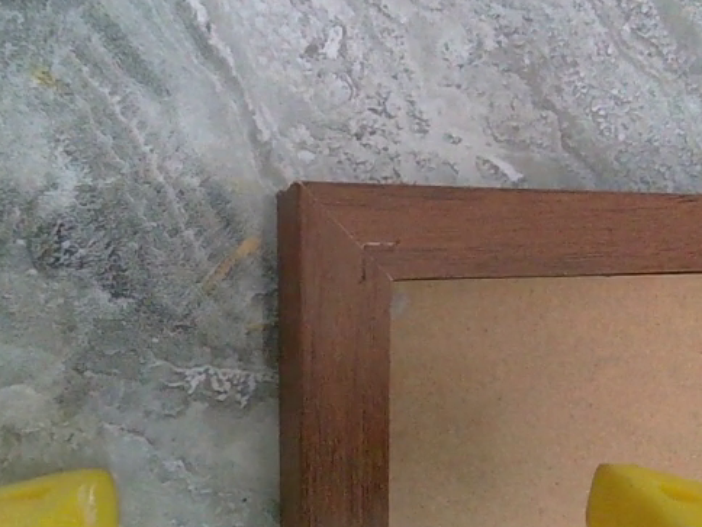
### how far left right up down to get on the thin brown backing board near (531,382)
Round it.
0.04 m right and 0.01 m up

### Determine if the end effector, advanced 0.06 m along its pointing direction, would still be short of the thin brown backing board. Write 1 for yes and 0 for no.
0

